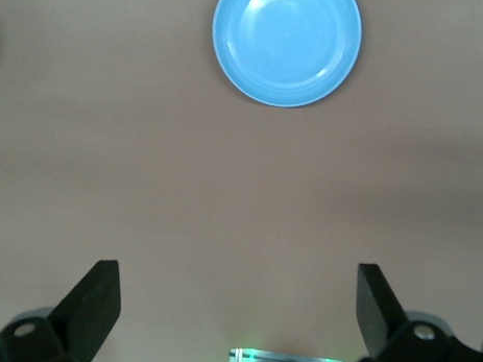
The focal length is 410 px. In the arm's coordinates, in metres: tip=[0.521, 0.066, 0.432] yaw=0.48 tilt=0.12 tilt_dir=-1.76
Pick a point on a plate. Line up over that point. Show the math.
Plate: at (288, 18)
Spot straight below the gripper: (279, 105)
Gap right in the picture ≈ 0.013 m
Gap up in the picture ≈ 0.120 m
Picture right, in the arm's axes = (cos(yaw), sin(yaw)) = (cos(0.48), sin(0.48)) = (0.887, 0.462)
Picture up, in the arm's axes = (-sin(yaw), cos(yaw)) = (-0.462, 0.887)
Move = gap right × picture right + gap up × picture up = 0.013 × (0.887, 0.462) + 0.120 × (-0.462, 0.887) = (-0.044, 0.112) m
New position = tip + move = (0.521, 0.066) + (-0.044, 0.112) = (0.477, 0.178) m
Distance to move = √((-0.044)² + 0.112²) = 0.120 m
Lined up to begin with (within 0.02 m)? 0.120 ≥ 0.02, so no
